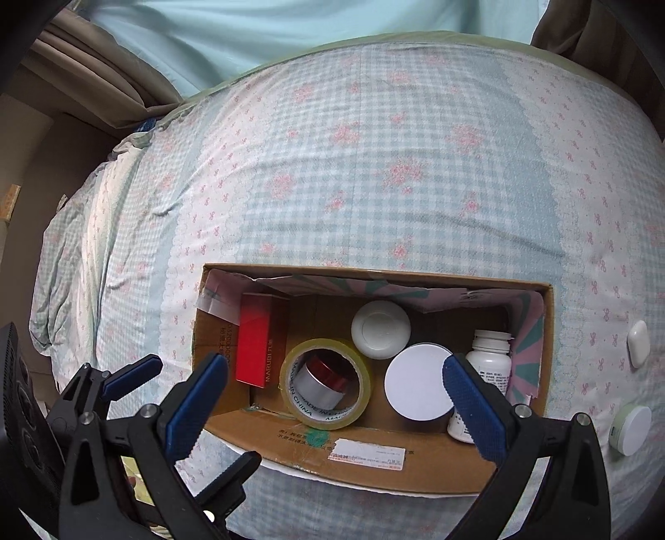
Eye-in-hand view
what is distance of the white bottle at (490, 359) to the camera
Report lengths in centimetres. Roughly is fine. 19 centimeters
The white lid at (379, 327): how wide in centimetres? Roughly is fine. 5 centimeters
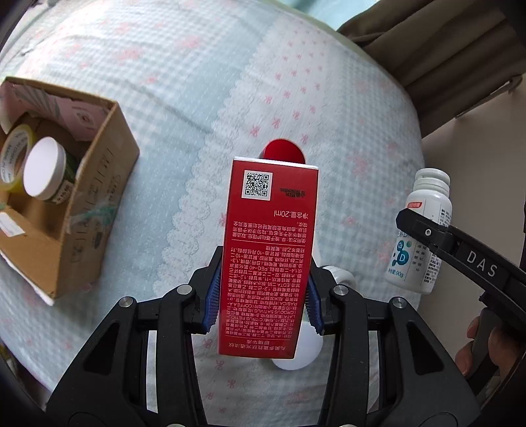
what is distance of the white-lidded jar at (413, 269) to the camera
Report lengths in centimetres. Roughly is fine. 13 centimeters
The red carton at (271, 212): how wide in centimetres? Roughly is fine. 4 centimeters
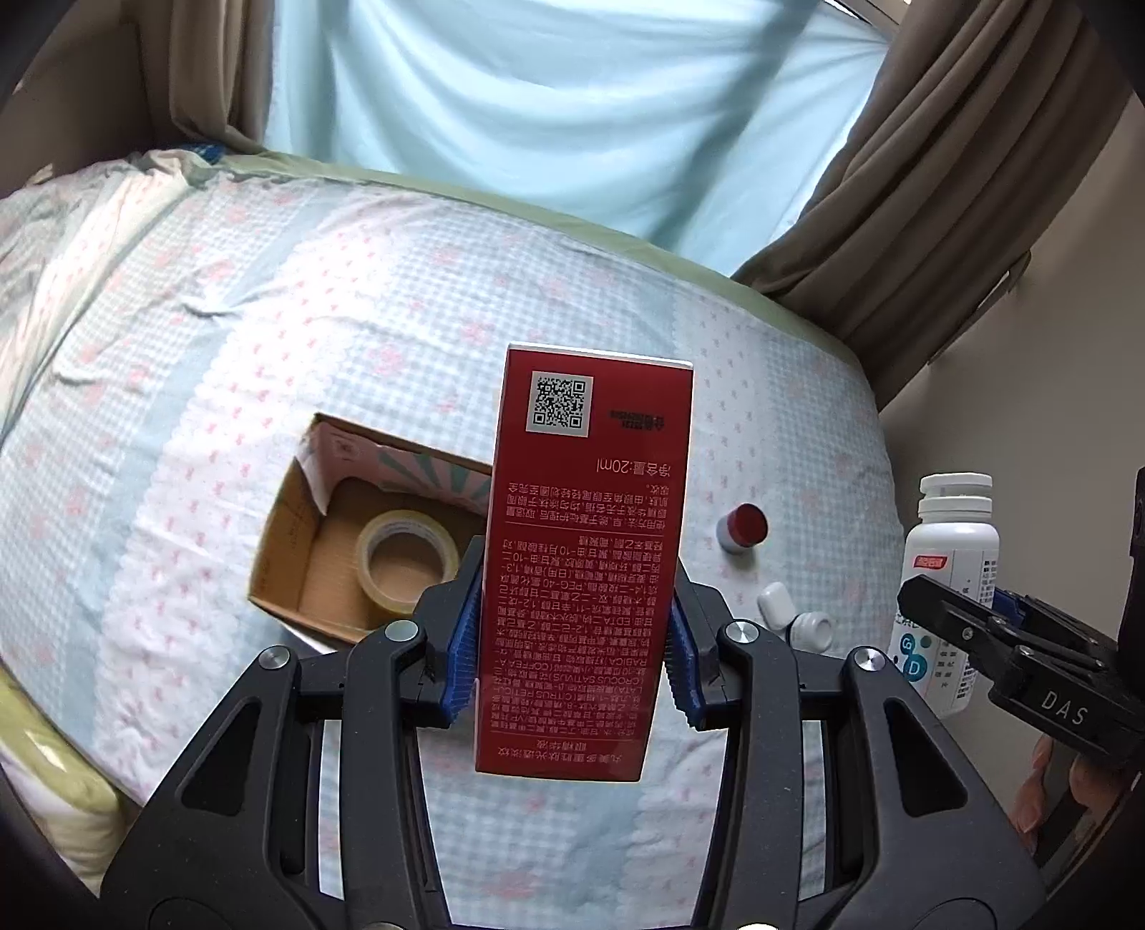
what is distance of the red carton at (586, 501) to the camera
Report lengths in centimetres. Roughly is fine. 9 centimeters
